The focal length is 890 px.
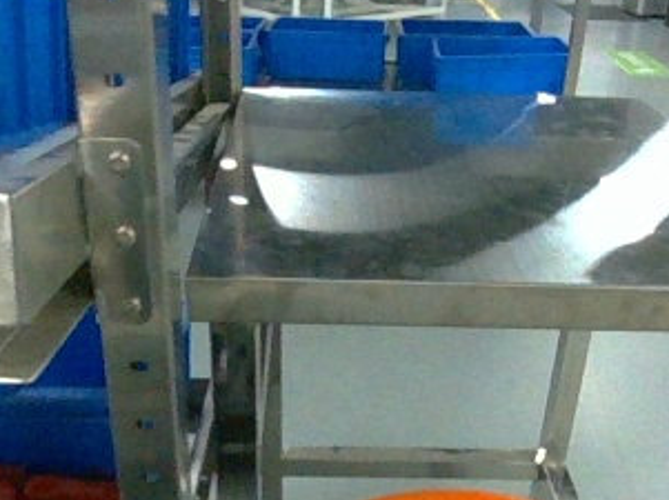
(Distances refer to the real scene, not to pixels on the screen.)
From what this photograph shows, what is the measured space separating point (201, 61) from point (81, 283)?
651mm

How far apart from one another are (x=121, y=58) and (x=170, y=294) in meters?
0.16

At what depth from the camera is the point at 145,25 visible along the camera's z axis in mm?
531

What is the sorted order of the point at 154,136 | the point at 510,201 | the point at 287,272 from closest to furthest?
the point at 154,136, the point at 287,272, the point at 510,201

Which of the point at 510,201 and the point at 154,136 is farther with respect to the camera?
the point at 510,201

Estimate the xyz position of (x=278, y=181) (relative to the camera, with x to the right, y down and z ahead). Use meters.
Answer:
(-0.056, -0.066, 0.906)

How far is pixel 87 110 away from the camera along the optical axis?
0.55 metres

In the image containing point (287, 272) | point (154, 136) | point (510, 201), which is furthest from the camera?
point (510, 201)

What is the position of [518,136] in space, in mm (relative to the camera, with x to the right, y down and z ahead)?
(214, -128, 1078)

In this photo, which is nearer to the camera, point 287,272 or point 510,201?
point 287,272

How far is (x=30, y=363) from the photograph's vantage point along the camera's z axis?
483 mm

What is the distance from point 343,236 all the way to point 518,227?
16.1cm

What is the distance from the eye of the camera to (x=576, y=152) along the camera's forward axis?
1027 mm

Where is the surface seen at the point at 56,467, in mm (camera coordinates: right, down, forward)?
(-347, 271, 1077)

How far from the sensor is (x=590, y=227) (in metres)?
0.82

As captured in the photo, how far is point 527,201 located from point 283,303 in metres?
0.30

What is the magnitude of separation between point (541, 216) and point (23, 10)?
1.569ft

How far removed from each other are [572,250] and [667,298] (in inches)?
3.68

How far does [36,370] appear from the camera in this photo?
1.554ft

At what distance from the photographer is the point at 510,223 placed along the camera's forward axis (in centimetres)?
82.0

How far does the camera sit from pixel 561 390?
1.43 metres

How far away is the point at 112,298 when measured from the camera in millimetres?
593
